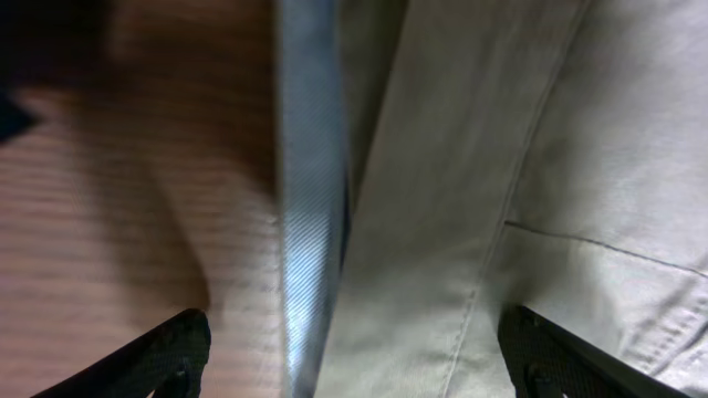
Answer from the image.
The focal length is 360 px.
Which is further off, point 259,345 or point 540,24?
point 259,345
What is the direct line distance between point 489,90 and point 259,345? (in inches)
approximately 3.8 inches
Point 430,348 or point 401,160: which one is farther away from the camera?
point 430,348
What's the camera depth reading for point 489,90? (in inches)
approximately 3.3 inches
Less than 2 inches from the camera: is that where point 189,191 is?
no
Point 603,17 is how far from point 189,191? (in inches)
approximately 4.1 inches
Is it more than 6.6 inches from the camera to point 603,17?
no
